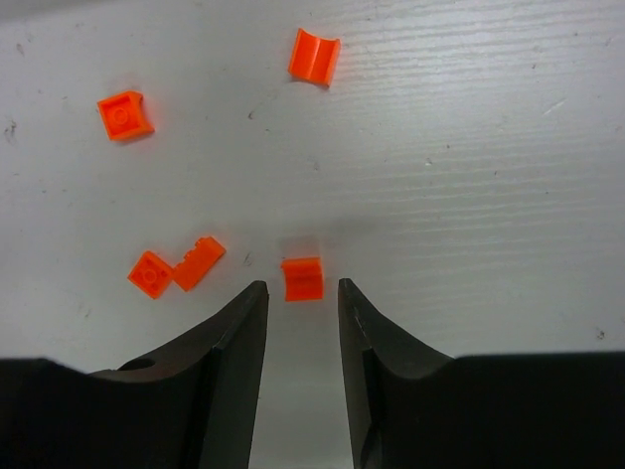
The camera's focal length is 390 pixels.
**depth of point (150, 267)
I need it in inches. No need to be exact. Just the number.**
7

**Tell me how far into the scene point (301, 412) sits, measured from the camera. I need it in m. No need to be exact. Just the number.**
0.18

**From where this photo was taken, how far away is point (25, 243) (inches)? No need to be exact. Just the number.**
7

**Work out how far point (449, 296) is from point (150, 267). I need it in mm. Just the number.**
130

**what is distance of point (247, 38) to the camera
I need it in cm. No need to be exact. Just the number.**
15

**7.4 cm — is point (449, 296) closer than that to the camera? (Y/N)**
N

